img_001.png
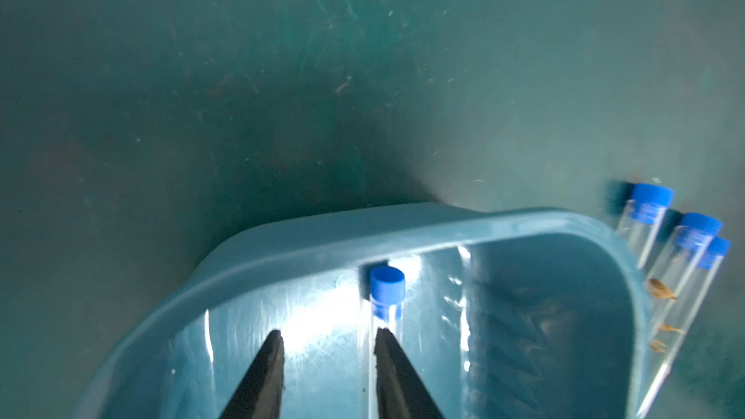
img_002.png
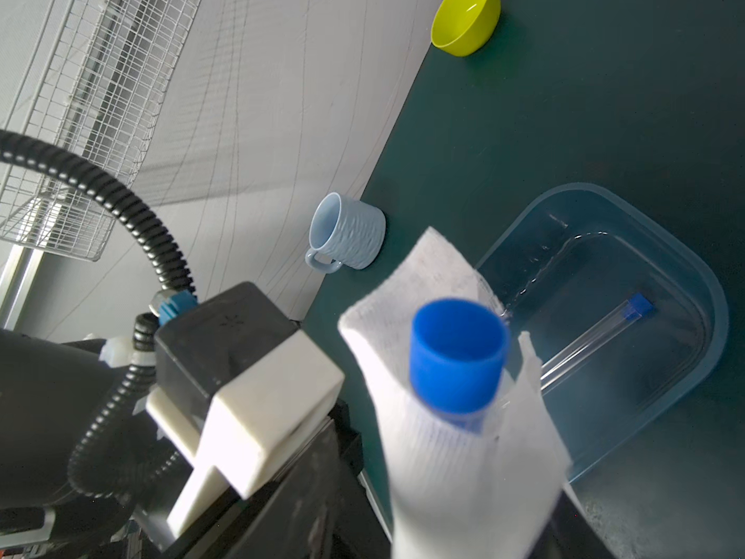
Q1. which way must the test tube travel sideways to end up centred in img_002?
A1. left

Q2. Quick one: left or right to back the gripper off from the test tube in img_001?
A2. left

